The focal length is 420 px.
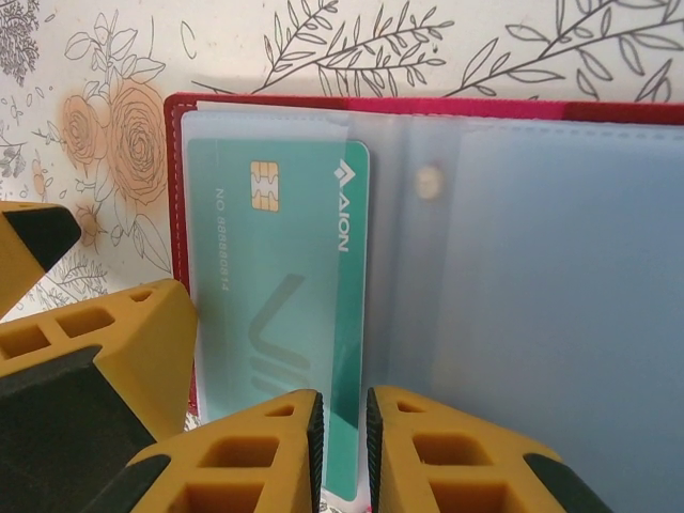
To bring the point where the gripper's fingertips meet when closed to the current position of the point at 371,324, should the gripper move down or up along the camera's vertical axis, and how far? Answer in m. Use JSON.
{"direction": "up", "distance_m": 0.018}

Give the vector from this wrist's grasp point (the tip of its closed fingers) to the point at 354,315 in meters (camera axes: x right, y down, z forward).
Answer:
(0.002, -0.021, 0.000)

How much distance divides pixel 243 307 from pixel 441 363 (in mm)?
52

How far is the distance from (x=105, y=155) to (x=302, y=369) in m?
0.118

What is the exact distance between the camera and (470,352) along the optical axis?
0.088 m

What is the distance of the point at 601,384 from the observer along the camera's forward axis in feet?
0.248

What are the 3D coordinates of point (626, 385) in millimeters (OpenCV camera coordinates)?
(50, 23, 73)

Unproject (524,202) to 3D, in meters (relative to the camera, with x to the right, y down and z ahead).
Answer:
(0.032, -0.009, 0.075)

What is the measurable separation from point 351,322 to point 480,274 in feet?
0.098

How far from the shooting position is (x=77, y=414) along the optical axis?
80 millimetres

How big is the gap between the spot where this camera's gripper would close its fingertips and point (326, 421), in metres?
0.014

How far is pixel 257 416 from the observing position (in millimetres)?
76

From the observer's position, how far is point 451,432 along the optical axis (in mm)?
71

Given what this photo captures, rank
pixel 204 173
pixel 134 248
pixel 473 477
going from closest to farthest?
pixel 473 477, pixel 204 173, pixel 134 248

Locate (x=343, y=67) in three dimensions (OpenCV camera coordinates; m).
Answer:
(0.000, -0.042, 0.093)

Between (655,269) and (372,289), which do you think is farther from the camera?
(372,289)

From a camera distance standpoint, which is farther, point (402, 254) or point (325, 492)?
point (325, 492)

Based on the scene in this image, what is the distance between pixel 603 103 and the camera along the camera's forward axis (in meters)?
0.067

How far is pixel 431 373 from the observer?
94 millimetres

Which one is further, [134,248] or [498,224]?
[134,248]

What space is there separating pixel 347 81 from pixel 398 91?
0.013 metres

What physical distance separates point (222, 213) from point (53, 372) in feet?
0.162

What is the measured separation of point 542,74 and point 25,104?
21.8 centimetres

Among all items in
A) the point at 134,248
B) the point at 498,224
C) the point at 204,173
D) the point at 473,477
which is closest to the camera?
the point at 473,477

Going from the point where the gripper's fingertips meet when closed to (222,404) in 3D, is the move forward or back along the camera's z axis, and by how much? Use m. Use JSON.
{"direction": "forward", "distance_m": 0.032}

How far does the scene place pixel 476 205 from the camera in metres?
0.079

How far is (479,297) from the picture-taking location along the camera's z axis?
8.4 cm
